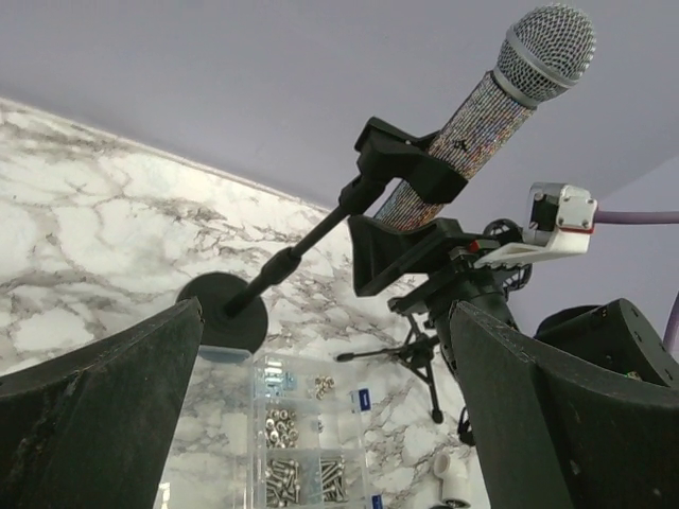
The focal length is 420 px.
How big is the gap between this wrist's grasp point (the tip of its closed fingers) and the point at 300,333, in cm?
40.5

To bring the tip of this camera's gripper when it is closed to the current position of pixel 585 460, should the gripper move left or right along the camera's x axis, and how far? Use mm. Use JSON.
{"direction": "right", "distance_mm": 46}

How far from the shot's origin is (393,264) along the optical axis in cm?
30.4

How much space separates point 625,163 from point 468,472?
2.028 ft

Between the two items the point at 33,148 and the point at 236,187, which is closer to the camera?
the point at 33,148

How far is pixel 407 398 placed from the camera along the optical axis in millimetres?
612

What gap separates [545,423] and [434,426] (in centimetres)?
58.6

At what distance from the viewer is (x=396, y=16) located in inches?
17.64

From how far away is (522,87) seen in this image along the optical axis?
243mm

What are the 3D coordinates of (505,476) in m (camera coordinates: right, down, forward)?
(0.040, 0.053, 0.101)

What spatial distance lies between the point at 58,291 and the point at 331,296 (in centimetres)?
34.0

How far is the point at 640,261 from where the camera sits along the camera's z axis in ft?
2.584

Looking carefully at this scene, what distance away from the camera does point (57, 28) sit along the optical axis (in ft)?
1.315

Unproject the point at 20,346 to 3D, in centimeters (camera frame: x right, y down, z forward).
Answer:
(-27.1, 7.3, 34.6)

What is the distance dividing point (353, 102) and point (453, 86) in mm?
134

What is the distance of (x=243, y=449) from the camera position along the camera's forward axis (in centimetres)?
42.1

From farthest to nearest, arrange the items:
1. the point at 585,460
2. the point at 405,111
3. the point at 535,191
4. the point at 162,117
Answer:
the point at 405,111 > the point at 162,117 > the point at 535,191 > the point at 585,460

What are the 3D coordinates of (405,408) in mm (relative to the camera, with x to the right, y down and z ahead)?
(91, 215, 597)

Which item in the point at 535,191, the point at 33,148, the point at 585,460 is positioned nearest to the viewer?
the point at 585,460

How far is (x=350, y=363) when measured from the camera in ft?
1.882

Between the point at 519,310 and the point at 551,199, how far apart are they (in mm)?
766

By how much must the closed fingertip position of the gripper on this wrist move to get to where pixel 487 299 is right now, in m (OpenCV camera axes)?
(0.110, 0.010, 0.146)

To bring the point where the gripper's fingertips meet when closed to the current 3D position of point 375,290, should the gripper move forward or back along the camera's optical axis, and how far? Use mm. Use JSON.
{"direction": "forward", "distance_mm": 178}

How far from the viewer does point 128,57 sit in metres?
0.438

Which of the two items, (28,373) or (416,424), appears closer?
(28,373)

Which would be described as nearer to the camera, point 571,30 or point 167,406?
point 167,406

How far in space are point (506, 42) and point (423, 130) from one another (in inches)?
14.86
